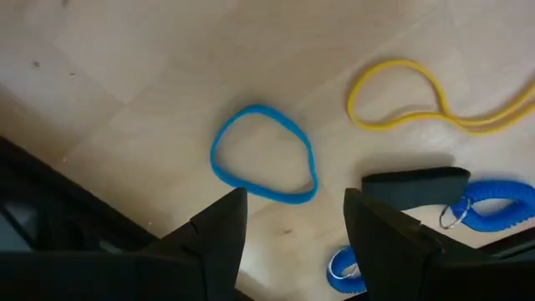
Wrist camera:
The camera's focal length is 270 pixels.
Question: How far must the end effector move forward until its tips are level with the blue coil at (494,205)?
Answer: 5.6 centimeters.

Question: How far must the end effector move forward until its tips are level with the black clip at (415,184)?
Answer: 3.6 centimeters.

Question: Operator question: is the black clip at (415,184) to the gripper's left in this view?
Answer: no

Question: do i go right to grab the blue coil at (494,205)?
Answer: yes

